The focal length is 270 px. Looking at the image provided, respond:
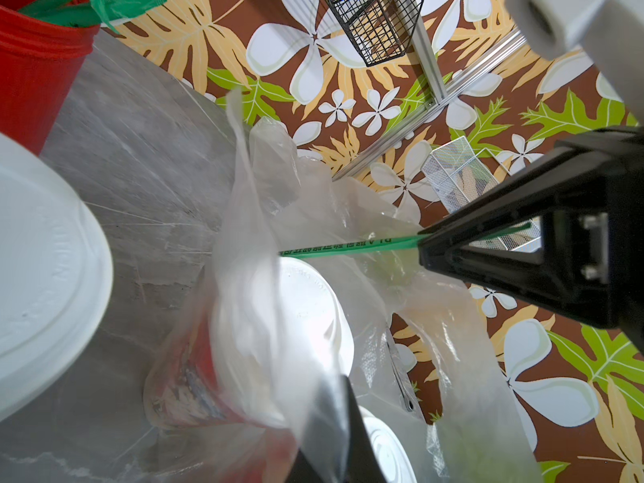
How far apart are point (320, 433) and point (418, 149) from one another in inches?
32.51

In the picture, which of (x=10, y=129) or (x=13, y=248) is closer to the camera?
(x=13, y=248)

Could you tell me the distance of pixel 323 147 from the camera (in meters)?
0.79

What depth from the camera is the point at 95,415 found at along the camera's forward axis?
0.21 meters

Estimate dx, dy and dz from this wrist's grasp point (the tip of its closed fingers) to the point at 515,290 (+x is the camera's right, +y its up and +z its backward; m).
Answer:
(0.092, 0.027, -0.035)

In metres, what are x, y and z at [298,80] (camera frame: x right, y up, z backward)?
(-0.050, 0.332, -0.595)

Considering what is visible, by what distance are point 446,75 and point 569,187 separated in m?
0.76

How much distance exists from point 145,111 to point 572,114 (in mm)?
825

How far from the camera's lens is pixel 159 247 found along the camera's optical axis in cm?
31.3

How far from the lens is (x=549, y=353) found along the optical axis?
530 mm

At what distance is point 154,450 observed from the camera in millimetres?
226

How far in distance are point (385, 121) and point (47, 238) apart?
2.664 feet

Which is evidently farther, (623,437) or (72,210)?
(623,437)

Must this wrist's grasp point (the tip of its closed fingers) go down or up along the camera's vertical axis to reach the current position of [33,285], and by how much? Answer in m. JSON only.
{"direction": "up", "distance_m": 0.038}

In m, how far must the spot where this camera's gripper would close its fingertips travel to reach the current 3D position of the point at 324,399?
0.02

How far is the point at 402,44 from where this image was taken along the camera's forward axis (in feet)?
1.87

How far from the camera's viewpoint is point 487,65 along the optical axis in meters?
0.69

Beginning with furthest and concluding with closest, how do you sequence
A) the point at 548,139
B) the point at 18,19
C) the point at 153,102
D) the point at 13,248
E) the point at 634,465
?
the point at 548,139
the point at 634,465
the point at 153,102
the point at 18,19
the point at 13,248

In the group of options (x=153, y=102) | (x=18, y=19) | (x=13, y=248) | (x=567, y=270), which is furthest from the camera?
(x=153, y=102)

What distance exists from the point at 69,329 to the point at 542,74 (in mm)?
901

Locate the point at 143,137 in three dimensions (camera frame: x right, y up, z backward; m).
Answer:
(-0.237, 0.130, -0.369)

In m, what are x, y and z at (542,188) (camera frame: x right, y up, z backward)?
(0.091, 0.020, -0.108)

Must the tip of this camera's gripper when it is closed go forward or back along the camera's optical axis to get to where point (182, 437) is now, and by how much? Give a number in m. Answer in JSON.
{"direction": "forward", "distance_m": 0.148}

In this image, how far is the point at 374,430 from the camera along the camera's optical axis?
159mm

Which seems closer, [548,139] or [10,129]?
[10,129]

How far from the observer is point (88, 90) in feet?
1.11

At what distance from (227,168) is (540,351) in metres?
0.70
